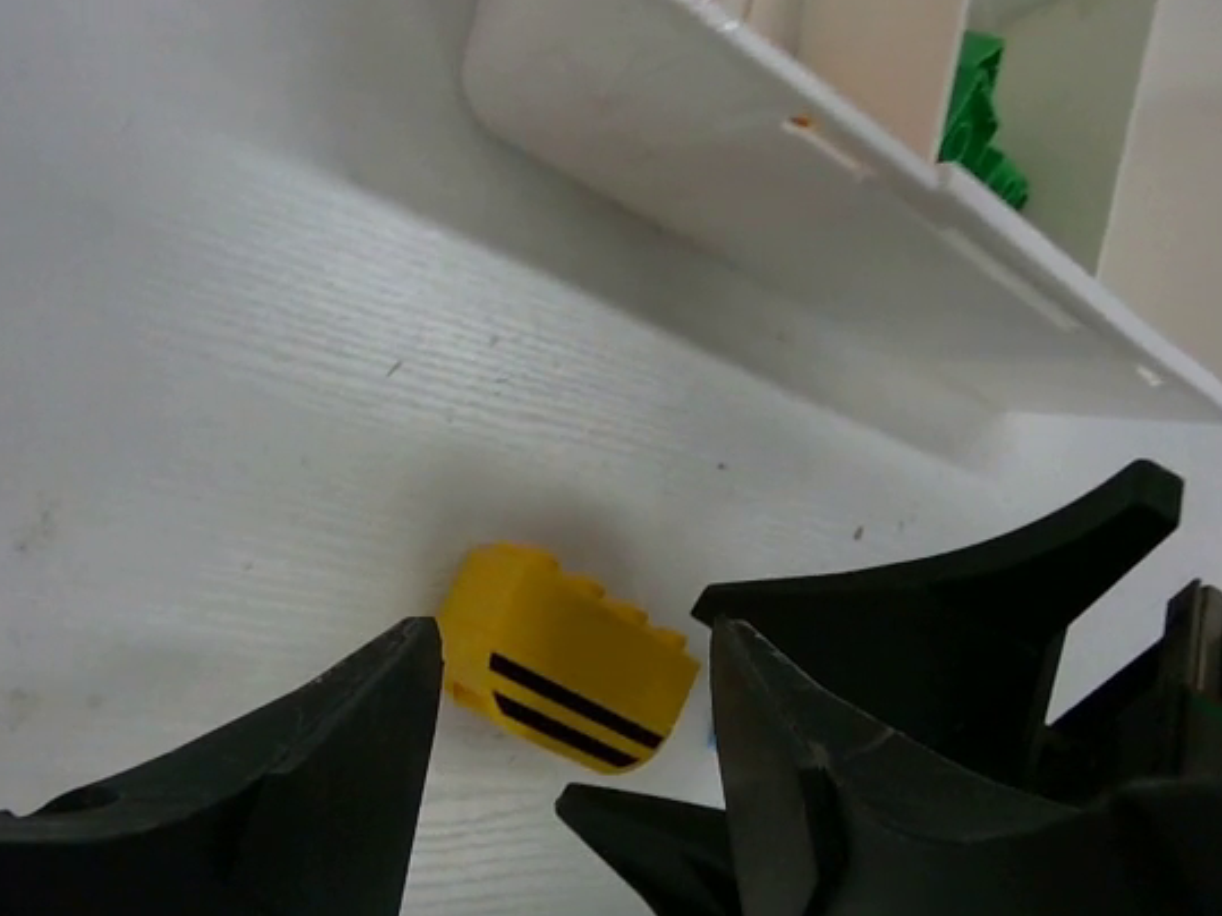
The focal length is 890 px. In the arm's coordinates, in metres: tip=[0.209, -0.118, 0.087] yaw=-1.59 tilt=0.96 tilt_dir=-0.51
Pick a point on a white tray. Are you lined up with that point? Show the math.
White tray: at (796, 177)
Spot straight below the gripper: (400, 581)
Error right in the picture: about 0.070 m
Error up in the picture: about 0.092 m
Picture right, in the arm's axes = (cos(yaw), sin(yaw)) = (cos(-1.59), sin(-1.59)) = (-0.019, -1.000)
Picture up, in the arm's axes = (-sin(yaw), cos(yaw)) = (1.000, -0.019)
Move = error right * picture right + error up * picture up = 0.070 * (-0.019, -1.000) + 0.092 * (1.000, -0.019) = (0.091, -0.072) m
Goal = tip + move = (0.209, -0.118) + (0.091, -0.072) = (0.300, -0.190) m
Length of the move = sqrt(0.091^2 + (-0.072)^2) = 0.116 m
Lined up (within 0.02 m)? 0.116 >= 0.02, so no
